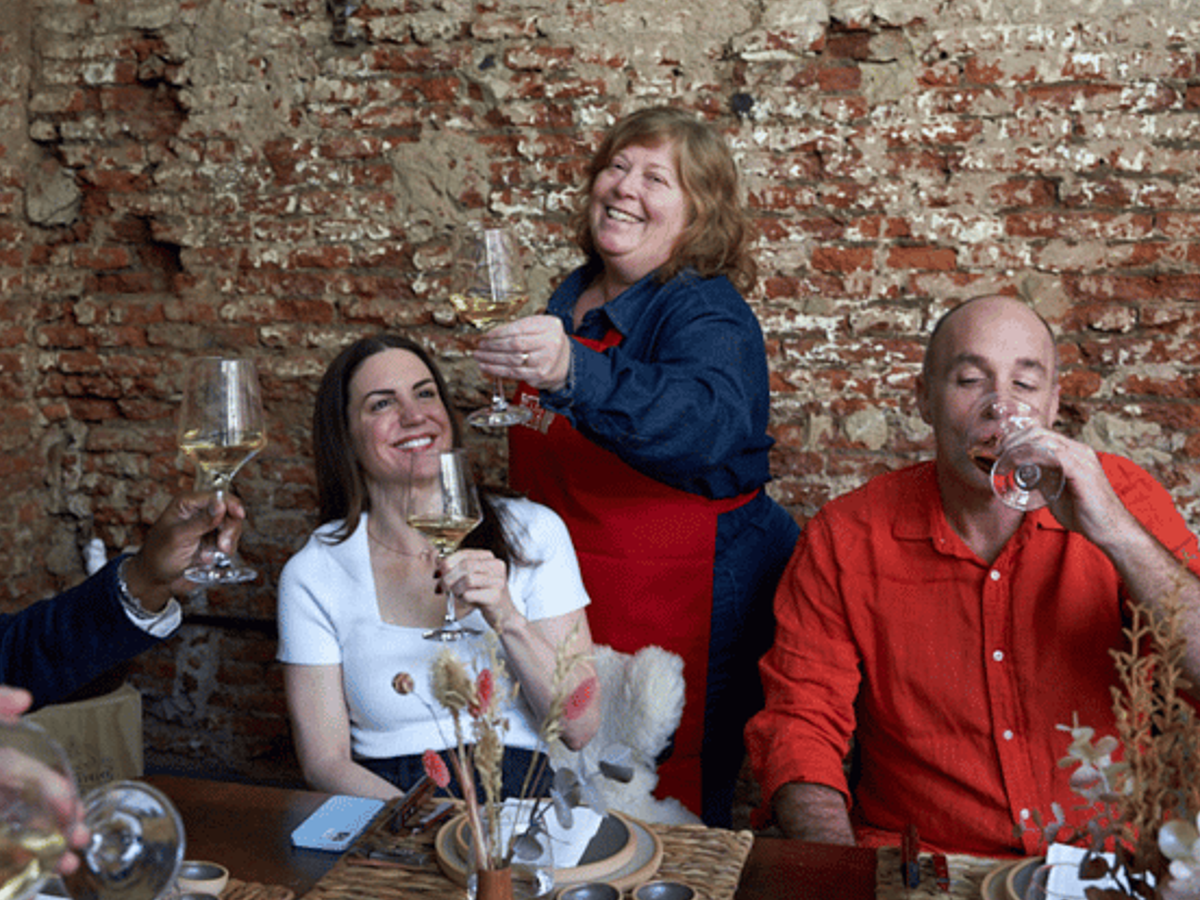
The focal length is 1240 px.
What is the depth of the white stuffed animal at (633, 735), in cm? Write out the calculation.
Edge pixels: (649, 646), (649, 823)
True span ≈ 32.3 cm
Span in pixels = 823 − 646 = 177 px
Depth = focal length × true span / span in pixels = 1240 × 32.3 / 177 = 226.3 cm
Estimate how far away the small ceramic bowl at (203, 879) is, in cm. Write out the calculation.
Edge pixels: (178, 872), (228, 880)
True span ≈ 6.2 cm
Span in pixels = √((228 − 178)² + (880 − 872)²) = 51 px
Depth = focal length × true span / span in pixels = 1240 × 6.2 / 51 = 150.7 cm
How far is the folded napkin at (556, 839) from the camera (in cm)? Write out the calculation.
Edge pixels: (500, 804), (601, 823)
True span ≈ 13.0 cm
Span in pixels = √((601 − 500)² + (823 − 804)²) = 103 px
Depth = focal length × true span / span in pixels = 1240 × 13.0 / 103 = 156.5 cm
